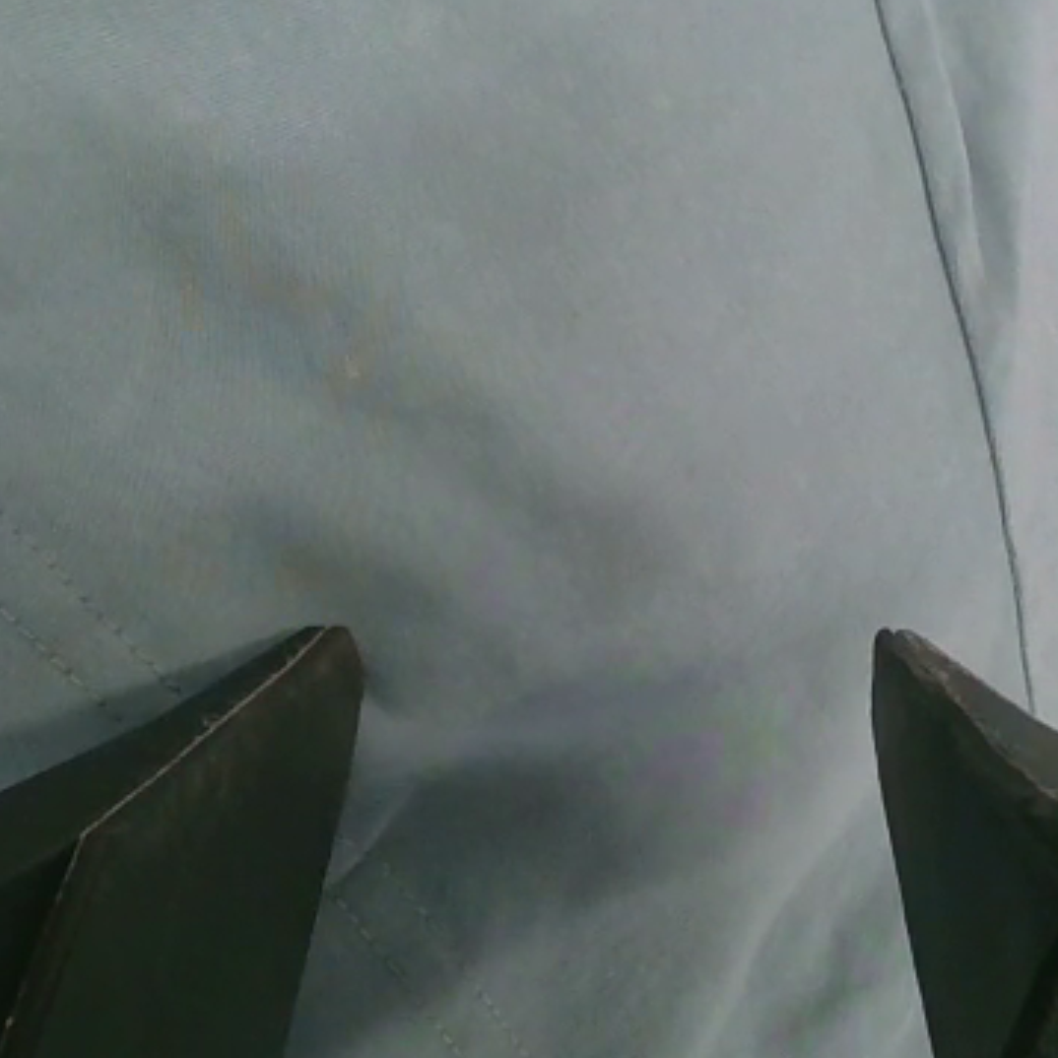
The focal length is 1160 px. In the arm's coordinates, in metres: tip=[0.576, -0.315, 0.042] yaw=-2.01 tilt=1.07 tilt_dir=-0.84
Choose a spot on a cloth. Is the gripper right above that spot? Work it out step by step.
Cloth: pixel (506, 211)
Going straight down, the gripper lands at: (519, 640)
Gap right in the image ~ -0.005 m
Gap up in the image ~ 0.063 m
Image right, in the arm's axes = (cos(yaw), sin(yaw)) = (cos(-2.01), sin(-2.01)) = (-0.425, -0.905)
Image up, in the arm's axes = (-sin(yaw), cos(yaw)) = (0.905, -0.425)
Move = gap right * image right + gap up * image up = -0.005 * (-0.425, -0.905) + 0.063 * (0.905, -0.425) = (0.059, -0.022) m
Target = tip + move = (0.576, -0.315) + (0.059, -0.022) = (0.635, -0.337) m
Distance to move = sqrt(0.059**2 + (-0.022)**2) = 0.063 m
Lined up (within 0.02 m)? 0.063 >= 0.02, so no
